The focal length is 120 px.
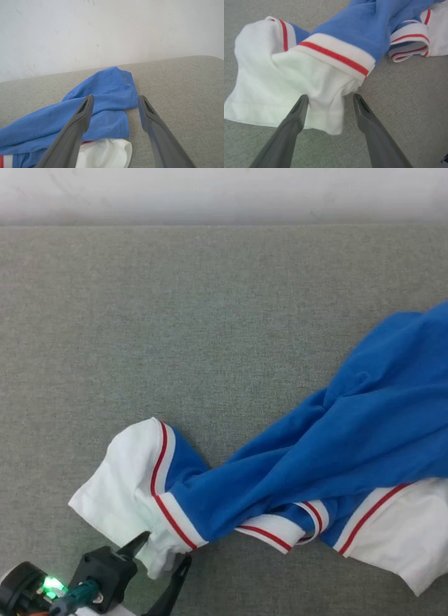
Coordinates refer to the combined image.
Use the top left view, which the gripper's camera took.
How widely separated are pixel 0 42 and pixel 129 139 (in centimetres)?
71.5

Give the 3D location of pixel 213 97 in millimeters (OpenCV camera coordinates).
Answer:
(211, 28, 226)

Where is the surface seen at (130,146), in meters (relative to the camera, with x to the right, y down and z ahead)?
(0.027, 0.093, 0.164)

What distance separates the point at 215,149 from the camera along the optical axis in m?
0.149

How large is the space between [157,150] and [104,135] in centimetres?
12.2

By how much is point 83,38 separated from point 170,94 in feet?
1.368

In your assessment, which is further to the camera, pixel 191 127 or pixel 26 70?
pixel 26 70

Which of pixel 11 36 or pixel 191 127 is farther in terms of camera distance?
pixel 11 36

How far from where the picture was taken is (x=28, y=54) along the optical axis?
1.884ft

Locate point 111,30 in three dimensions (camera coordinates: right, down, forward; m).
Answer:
(-0.003, -0.213, 0.478)

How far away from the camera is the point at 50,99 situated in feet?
1.014

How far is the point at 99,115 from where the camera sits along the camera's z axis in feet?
0.651

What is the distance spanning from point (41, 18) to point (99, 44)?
243mm

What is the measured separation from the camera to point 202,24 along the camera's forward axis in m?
0.433

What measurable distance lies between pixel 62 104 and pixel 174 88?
248mm

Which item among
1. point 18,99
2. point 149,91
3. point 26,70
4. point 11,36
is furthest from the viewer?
point 26,70

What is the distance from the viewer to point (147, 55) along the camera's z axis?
0.523m

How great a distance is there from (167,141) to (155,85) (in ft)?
0.792

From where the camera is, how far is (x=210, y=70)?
0.305m

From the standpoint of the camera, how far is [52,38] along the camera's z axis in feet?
1.702

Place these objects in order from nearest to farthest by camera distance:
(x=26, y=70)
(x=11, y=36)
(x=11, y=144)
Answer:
(x=11, y=144) → (x=11, y=36) → (x=26, y=70)

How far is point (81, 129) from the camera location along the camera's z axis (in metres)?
0.080

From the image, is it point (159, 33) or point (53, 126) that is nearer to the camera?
point (53, 126)
